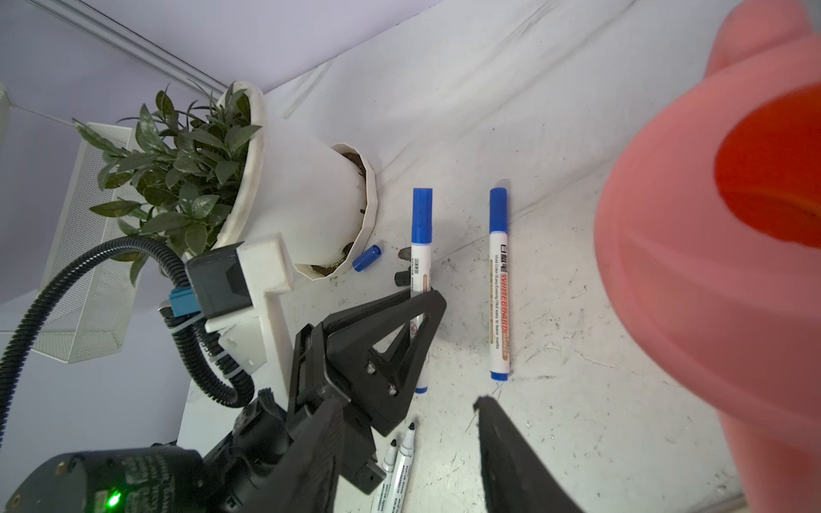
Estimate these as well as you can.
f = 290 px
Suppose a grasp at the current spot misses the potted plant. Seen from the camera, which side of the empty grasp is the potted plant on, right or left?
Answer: left
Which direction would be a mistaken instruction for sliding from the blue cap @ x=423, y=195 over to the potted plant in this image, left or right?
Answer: right
